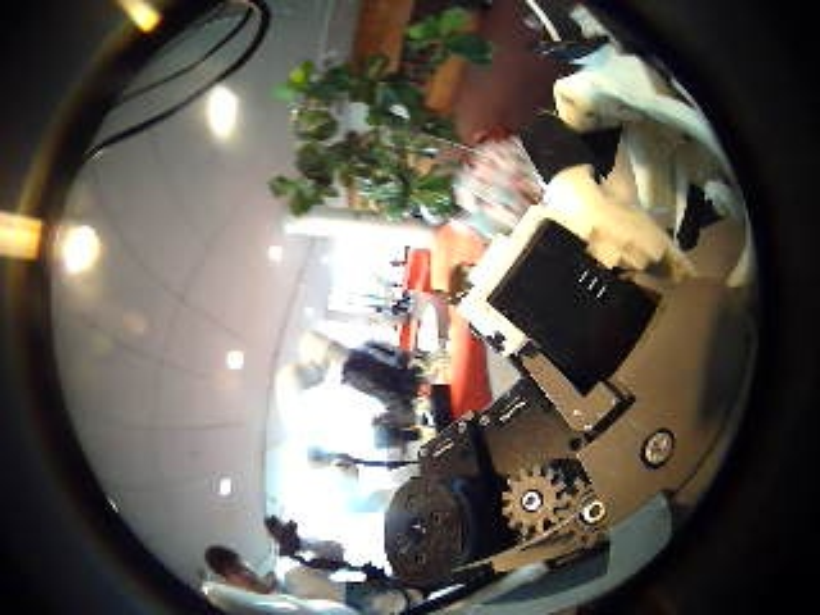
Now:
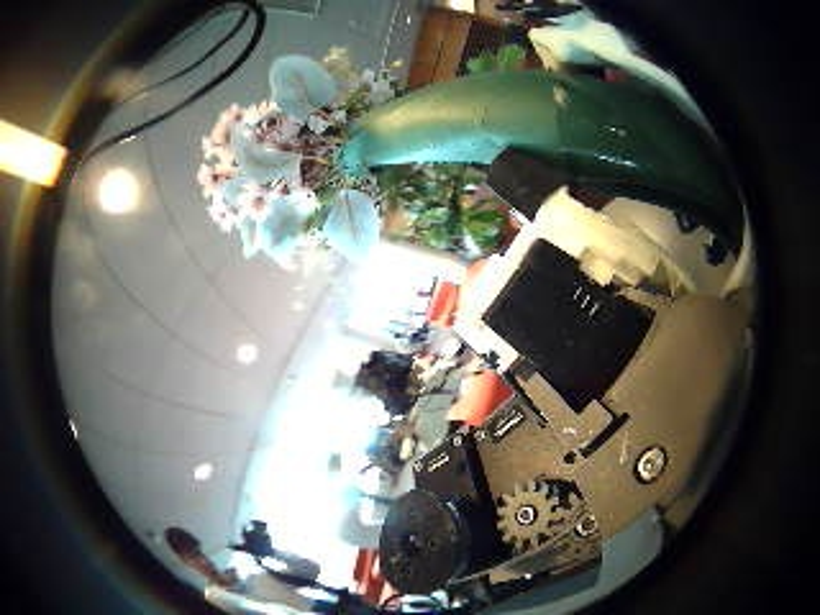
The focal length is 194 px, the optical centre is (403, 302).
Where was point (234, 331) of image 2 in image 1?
[219, 341]
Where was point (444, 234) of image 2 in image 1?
[396, 209]
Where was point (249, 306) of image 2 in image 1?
[227, 312]
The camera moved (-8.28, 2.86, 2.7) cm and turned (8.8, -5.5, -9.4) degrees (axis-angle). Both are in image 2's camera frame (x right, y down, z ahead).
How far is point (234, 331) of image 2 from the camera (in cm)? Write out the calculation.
Same point in image 1: (219, 341)
Lens distortion: too large to triangulate
Depth by eye ≈ 169.5 cm
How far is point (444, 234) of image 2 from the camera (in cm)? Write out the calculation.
Same point in image 1: (396, 209)
Lens distortion: small
Without the rotation = (396, 209) rotated by (-8.8, 5.5, 9.4) degrees = (427, 245)
Parallax in x = 427 − 444 = -17 px
Pixels from centre = 427 − 403 = 24 px
Depth = (focal length × move right − pixels from centre × move ahead) ÷ parallax = (194 × (-8.28) − 24 × 2.7) ÷ (-17) = (-1606.32 − 64.8) ÷ (-17) = -1671.12 ÷ (-17) = 98.3 cm
